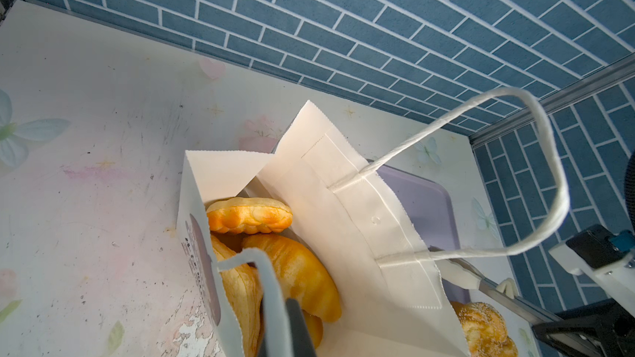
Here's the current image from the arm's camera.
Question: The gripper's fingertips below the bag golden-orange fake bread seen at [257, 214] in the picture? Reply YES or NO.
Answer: YES.

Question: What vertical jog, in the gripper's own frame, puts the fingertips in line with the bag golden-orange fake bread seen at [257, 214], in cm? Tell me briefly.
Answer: It's 6.1 cm down.

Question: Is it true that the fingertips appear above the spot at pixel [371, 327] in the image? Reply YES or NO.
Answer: YES.

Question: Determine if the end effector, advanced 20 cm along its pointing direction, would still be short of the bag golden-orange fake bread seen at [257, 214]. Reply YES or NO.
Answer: NO

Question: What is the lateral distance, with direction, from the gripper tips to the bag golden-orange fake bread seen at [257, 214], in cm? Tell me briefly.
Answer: Something like 2.4 cm left.

